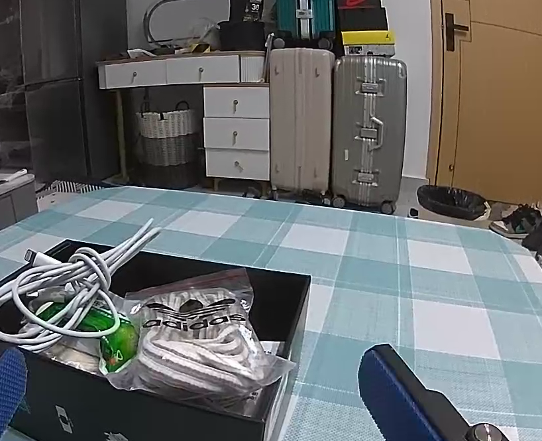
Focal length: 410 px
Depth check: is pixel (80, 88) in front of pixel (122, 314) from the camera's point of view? no
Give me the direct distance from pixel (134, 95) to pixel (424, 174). about 1.78m
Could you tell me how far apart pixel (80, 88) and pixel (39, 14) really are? about 0.60m
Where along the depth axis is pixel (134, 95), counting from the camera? about 2.26m
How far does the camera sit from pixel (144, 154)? about 2.18m
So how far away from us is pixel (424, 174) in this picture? about 2.30m
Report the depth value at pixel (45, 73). about 2.10m
